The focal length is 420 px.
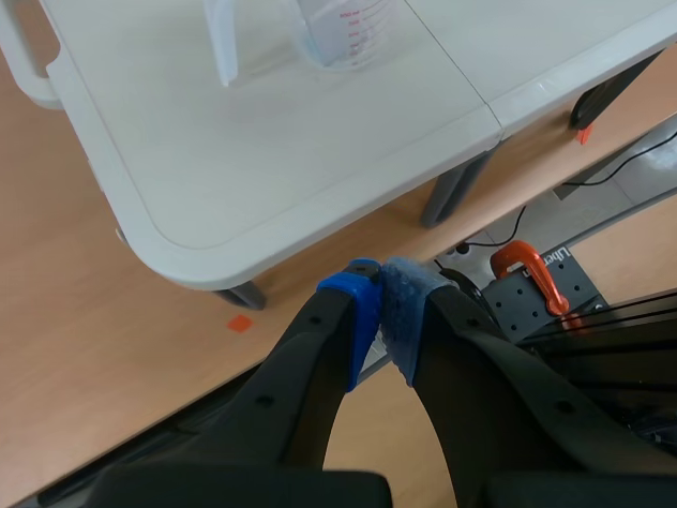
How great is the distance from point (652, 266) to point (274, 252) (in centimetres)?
46.3

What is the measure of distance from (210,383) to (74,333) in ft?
0.583

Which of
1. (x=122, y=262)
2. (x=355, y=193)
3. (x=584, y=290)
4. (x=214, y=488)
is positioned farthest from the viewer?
(x=122, y=262)

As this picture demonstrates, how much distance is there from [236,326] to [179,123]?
0.259 metres

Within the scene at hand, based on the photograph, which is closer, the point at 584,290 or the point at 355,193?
the point at 355,193

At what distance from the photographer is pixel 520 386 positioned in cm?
7.0

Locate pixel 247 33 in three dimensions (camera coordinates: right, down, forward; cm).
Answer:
(-7.1, -17.4, 33.5)

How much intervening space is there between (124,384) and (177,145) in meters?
0.320

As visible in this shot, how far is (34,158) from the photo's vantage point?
1.843ft

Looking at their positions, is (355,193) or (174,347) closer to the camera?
(355,193)

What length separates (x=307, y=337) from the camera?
0.283 ft

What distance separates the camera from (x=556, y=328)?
413mm

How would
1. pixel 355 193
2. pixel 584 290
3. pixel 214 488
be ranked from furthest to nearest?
pixel 584 290
pixel 355 193
pixel 214 488

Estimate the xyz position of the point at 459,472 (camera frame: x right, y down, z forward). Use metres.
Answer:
(0.026, 0.047, 0.088)

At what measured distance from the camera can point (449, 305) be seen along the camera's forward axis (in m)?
0.098

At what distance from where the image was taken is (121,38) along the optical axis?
0.333m

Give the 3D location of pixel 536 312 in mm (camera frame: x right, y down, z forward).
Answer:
(223, 66, 468)

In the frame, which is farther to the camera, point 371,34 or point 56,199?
point 56,199

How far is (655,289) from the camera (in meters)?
0.482

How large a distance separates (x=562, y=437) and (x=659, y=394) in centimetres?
27.7

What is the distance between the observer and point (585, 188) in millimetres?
1311

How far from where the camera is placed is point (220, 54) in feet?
0.958

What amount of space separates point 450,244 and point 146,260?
35.4 cm
